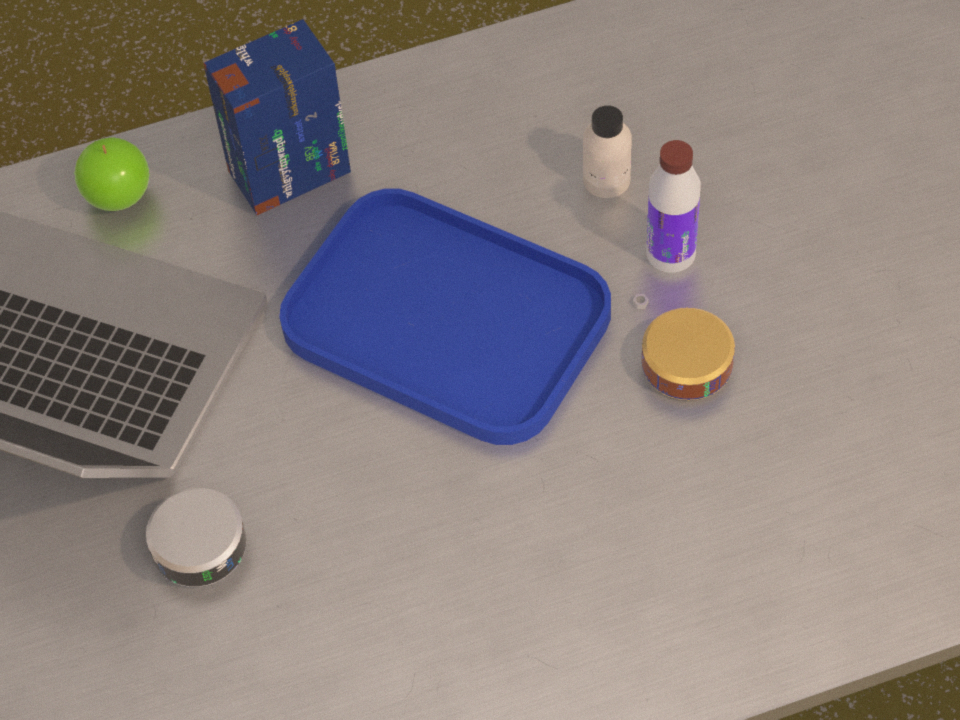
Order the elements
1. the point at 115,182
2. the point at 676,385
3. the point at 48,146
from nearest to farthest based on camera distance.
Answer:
the point at 676,385
the point at 115,182
the point at 48,146

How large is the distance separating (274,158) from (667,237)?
0.386 m

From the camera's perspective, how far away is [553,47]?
2.176 m

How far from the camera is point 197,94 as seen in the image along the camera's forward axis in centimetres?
332.8

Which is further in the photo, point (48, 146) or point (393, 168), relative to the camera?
point (48, 146)

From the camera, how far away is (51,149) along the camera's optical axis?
3278 millimetres

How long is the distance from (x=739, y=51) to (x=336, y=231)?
47.0cm

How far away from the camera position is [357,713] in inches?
69.78

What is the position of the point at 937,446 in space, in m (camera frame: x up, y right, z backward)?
(-0.078, 0.413, -1.892)

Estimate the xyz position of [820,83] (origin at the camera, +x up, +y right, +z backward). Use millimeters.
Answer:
(282, 347, -2133)

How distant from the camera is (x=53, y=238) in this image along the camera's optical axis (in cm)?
205.1

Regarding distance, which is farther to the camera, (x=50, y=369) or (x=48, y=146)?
(x=48, y=146)

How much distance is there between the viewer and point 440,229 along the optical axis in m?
2.048

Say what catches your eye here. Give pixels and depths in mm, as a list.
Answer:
- box (279, 116): 1976 mm
- can (196, 537): 1833 mm

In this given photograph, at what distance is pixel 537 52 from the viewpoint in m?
2.173

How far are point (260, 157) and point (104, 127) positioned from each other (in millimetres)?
1358

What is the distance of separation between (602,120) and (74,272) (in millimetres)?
530

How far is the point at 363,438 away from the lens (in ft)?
6.309
